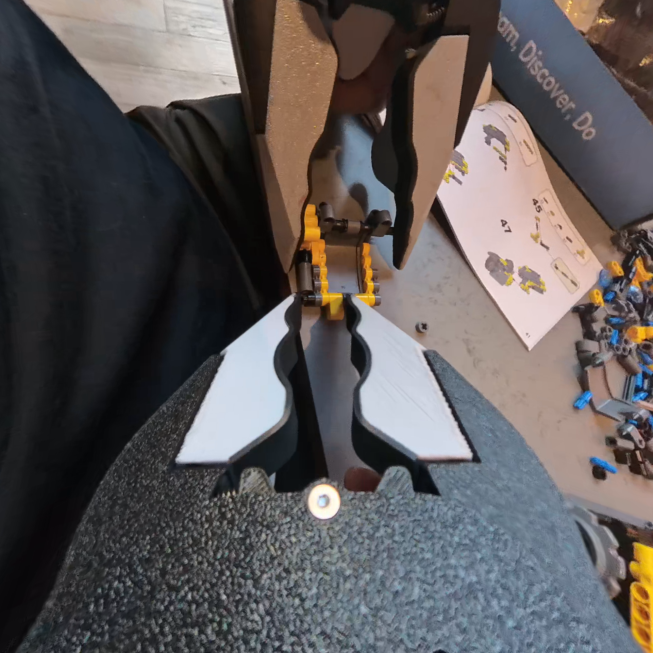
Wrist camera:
> Now find how far pixel [35, 53] is from pixel [285, 138]. Report lengths in millimeters. Use a full sentence.
Taking depth into account, pixel [285, 138] and pixel [35, 53] are 80 millimetres apart.
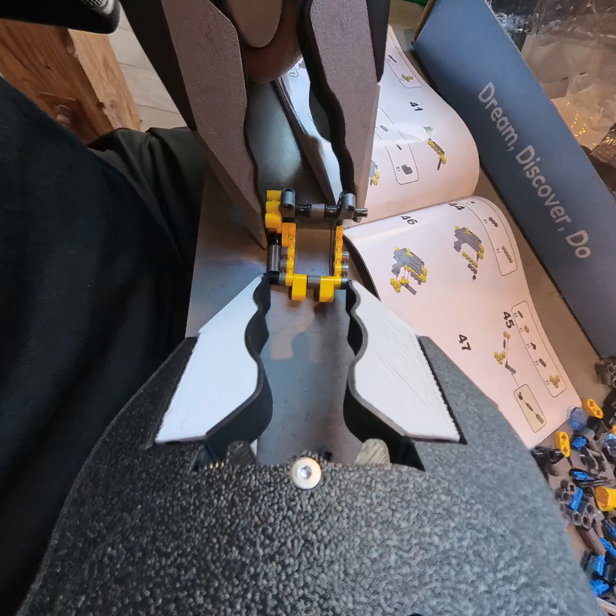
> Now find how far pixel [359, 506] is from pixel [458, 183]. Report lengths in millimeters. Use a full sentence.
Taking depth into account, pixel [458, 183] and pixel [359, 506] are 227 millimetres apart.
